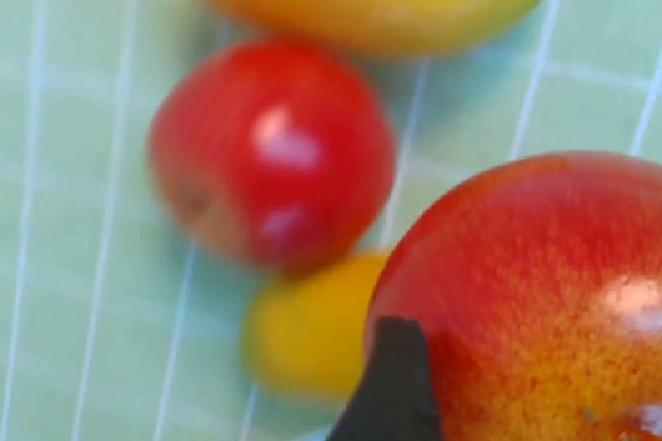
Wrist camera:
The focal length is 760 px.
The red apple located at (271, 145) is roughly 7 cm across.
